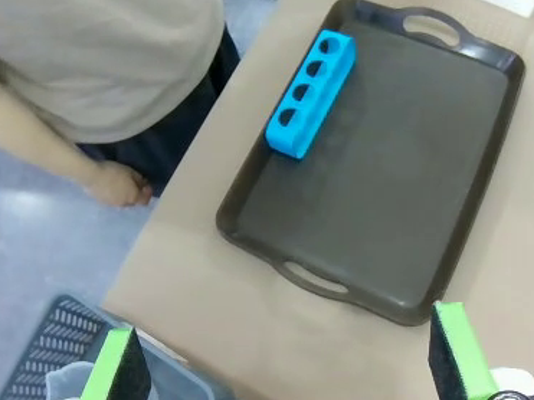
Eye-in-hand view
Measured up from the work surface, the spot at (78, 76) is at 5 inches.
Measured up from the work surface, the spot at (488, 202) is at 0 inches.
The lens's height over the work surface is 25 inches.
